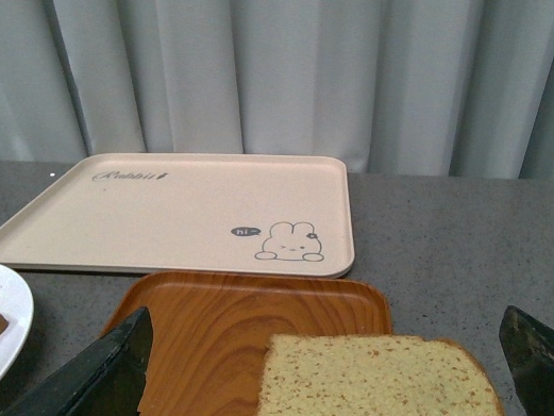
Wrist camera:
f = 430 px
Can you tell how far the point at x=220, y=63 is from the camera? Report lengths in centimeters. 54.9 cm
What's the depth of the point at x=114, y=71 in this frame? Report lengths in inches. 22.4 in
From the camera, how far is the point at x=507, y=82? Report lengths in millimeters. 541 mm
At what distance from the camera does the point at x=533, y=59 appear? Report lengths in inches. 20.2 in
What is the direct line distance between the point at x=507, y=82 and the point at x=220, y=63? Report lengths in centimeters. 37.0 cm
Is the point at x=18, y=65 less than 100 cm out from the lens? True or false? True
